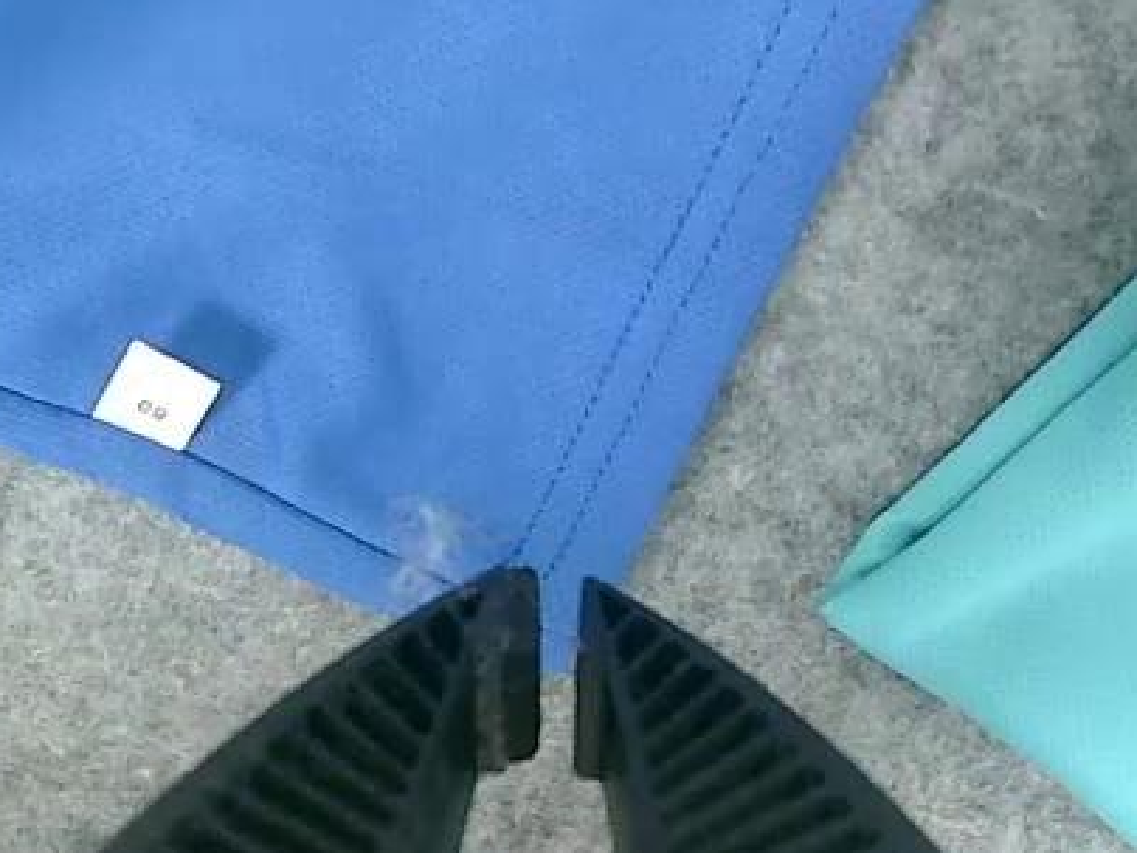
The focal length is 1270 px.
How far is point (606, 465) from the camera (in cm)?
21.4
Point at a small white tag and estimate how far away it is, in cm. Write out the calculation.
Location: (159, 398)
Opposite edges: (113, 377), (201, 421)
Apparent span = √((201 - 113)² + (421 - 377)²) = 98 px
Physical span ≈ 1.5 cm
Depth = focal length · physical span / apparent span = 1270 · 1.5 / 98 = 19.4 cm
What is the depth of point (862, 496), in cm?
21.7
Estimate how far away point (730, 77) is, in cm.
19.1
